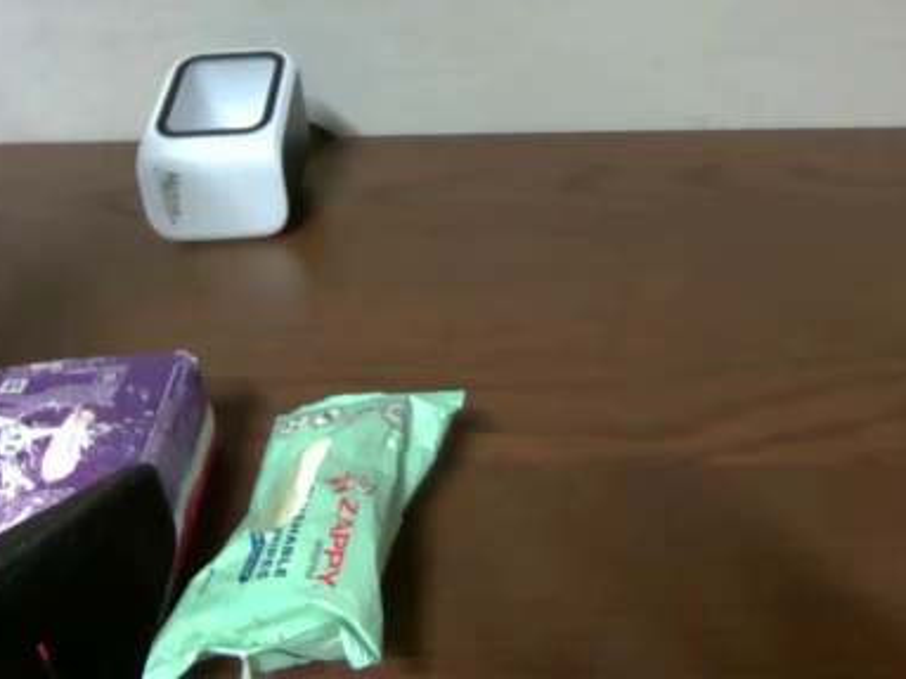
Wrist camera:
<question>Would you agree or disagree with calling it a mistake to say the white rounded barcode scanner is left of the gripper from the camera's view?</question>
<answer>Disagree</answer>
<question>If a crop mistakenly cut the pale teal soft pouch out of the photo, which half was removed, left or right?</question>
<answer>Left</answer>
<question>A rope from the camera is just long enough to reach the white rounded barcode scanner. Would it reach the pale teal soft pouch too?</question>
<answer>Yes</answer>
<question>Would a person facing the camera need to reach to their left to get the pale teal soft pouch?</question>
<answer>No</answer>
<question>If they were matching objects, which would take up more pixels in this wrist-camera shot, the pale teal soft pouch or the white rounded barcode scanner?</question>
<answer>The pale teal soft pouch</answer>
